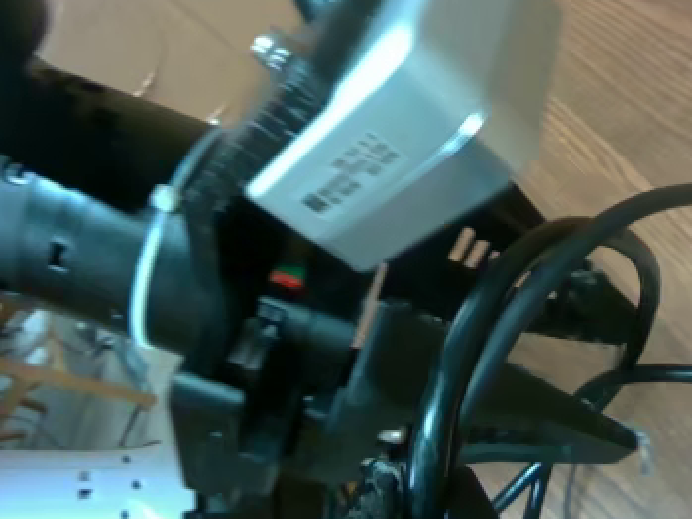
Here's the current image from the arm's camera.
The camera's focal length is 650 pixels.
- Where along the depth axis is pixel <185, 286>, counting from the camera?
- 14 centimeters.
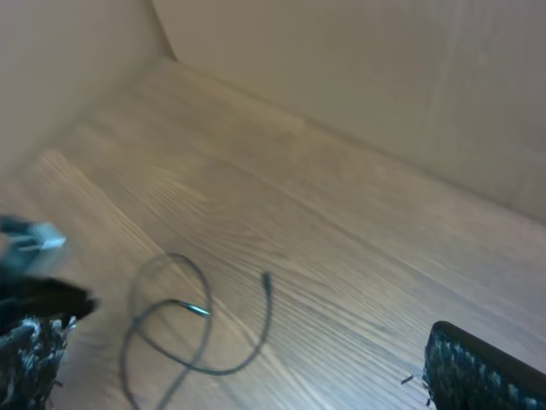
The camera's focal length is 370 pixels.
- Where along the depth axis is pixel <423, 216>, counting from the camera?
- 57 centimeters.
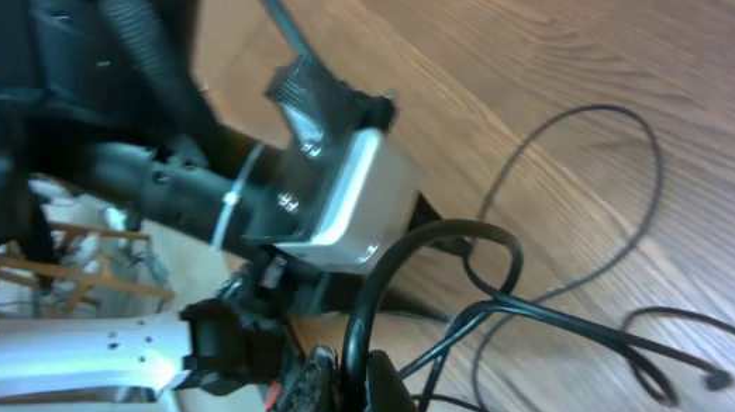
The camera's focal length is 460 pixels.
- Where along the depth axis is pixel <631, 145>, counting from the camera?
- 44 centimeters.
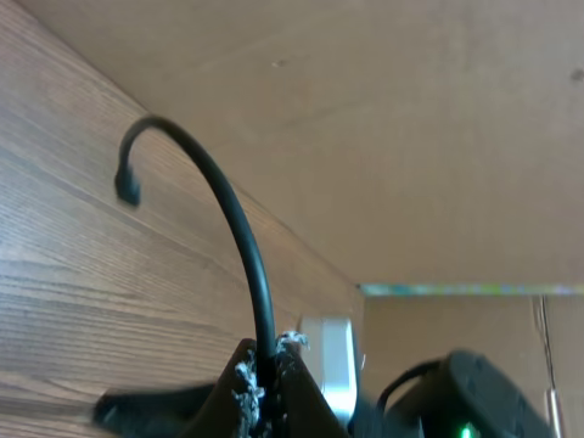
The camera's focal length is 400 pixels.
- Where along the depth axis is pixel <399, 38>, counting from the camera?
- 43 centimeters.
